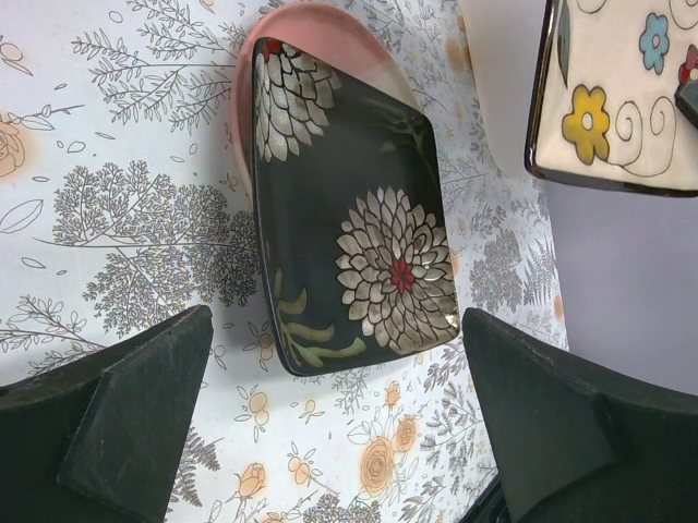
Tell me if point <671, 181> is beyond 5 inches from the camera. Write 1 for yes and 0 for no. 1
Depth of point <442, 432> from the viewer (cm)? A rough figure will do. It's roughly 40 centimetres from the lens.
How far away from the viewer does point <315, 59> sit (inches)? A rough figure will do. It's roughly 10 inches from the lens.
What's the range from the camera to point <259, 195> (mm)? I'd estimate 220 millimetres.
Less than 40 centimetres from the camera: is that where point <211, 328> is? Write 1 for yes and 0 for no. 1
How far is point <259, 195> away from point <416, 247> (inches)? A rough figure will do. Estimated: 7 inches.
